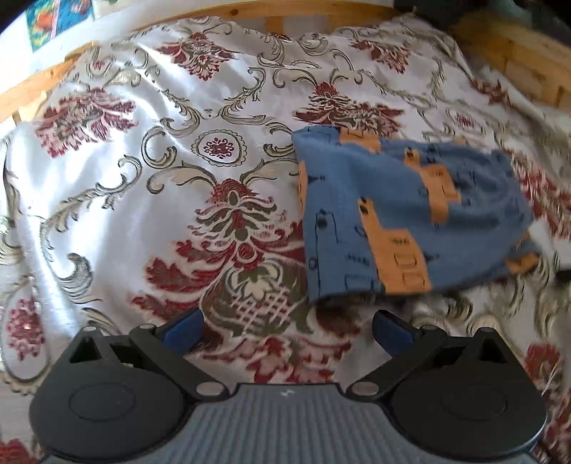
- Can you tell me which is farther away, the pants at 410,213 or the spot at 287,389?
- The pants at 410,213.
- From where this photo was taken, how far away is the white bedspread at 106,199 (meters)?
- 0.196 meters.
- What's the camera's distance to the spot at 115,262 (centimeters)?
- 16.7 centimeters.
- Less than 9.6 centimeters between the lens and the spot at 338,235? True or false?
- False.
